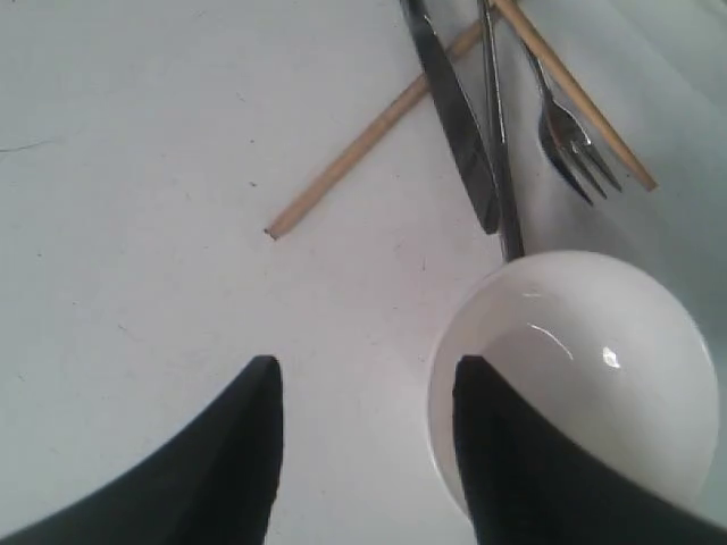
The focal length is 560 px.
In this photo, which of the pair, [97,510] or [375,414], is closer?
[97,510]

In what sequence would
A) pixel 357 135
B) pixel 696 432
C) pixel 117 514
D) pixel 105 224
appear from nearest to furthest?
pixel 117 514 → pixel 696 432 → pixel 105 224 → pixel 357 135

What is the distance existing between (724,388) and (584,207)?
0.105 meters

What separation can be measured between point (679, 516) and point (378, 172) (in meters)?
0.207

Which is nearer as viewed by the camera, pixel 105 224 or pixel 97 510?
pixel 97 510

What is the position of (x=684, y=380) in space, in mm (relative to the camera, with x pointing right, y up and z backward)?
(123, -51, -216)

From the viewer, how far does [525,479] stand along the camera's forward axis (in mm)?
74

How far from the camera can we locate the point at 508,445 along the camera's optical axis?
8.3 centimetres

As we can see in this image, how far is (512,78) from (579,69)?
1.39 inches

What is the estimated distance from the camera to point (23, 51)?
0.245 m

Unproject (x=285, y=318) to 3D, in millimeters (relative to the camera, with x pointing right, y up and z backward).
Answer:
(-33, -31, -242)

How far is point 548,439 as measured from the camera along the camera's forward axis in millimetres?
83

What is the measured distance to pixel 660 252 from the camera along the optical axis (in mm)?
268

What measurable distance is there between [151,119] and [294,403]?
13.9 centimetres

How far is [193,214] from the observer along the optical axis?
9.67 inches

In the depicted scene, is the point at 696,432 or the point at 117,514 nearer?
the point at 117,514

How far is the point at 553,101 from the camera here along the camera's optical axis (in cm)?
27.2

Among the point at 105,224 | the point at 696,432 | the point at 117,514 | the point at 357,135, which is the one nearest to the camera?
the point at 117,514

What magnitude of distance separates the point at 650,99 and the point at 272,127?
7.39 inches

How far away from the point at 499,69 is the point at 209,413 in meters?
0.235

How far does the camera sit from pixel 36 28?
0.247m

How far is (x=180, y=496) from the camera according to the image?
2.70 inches

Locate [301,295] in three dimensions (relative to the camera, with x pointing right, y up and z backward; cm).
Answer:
(-2.7, -2.1, -24.5)
